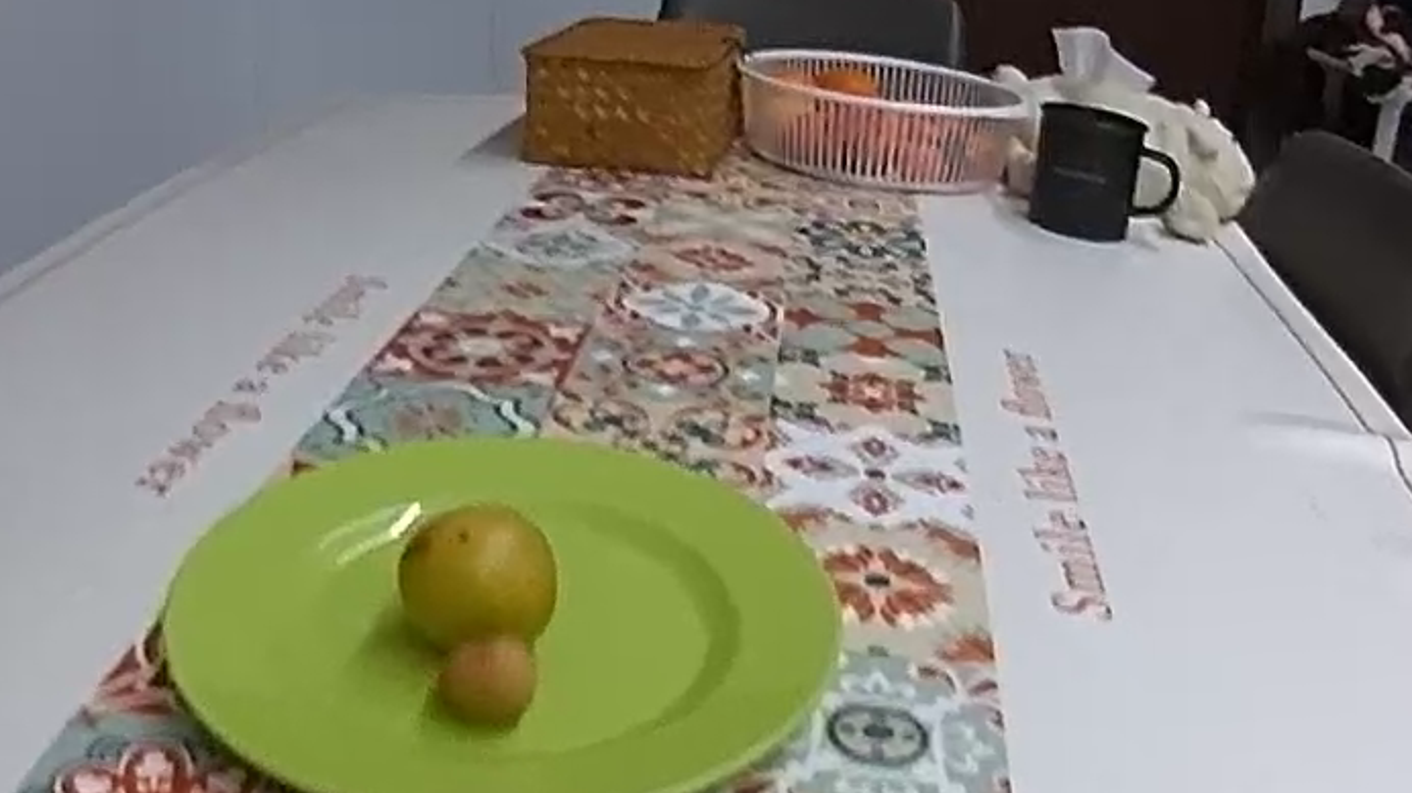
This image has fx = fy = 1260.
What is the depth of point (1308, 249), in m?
0.84
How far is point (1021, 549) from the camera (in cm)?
48.5
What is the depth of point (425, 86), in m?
2.03
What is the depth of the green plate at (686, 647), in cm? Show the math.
Real span ≈ 21.3 cm
Edge pixels: (164, 633), (837, 633)
Span in the image = 837 − 164 = 673 px
Depth = focal length × real span ÷ span in the image = 1260 × 21.3 ÷ 673 = 39.9 cm
